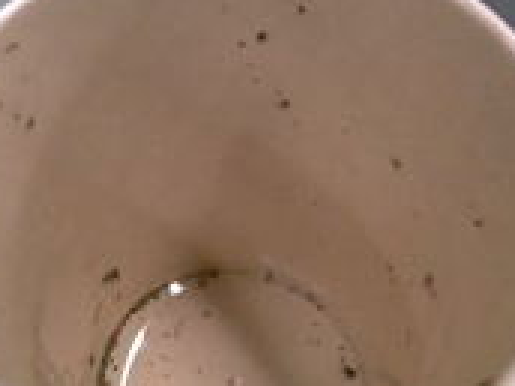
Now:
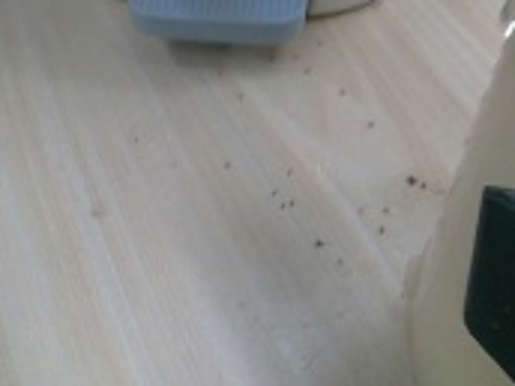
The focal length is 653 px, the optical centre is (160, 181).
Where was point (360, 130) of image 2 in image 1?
out of view
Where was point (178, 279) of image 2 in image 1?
out of view
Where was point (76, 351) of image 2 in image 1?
out of view
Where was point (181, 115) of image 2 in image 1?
out of view
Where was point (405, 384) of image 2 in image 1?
out of view
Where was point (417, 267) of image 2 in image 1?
out of view
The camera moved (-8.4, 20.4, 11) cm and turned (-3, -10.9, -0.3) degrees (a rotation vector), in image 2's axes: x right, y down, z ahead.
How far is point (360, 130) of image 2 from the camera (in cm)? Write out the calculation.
In image 1: out of view, so can't triangulate
Estimated depth ~ 24.2 cm
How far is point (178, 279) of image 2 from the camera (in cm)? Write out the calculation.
In image 1: out of view, so can't triangulate
Estimated depth ~ 21.5 cm
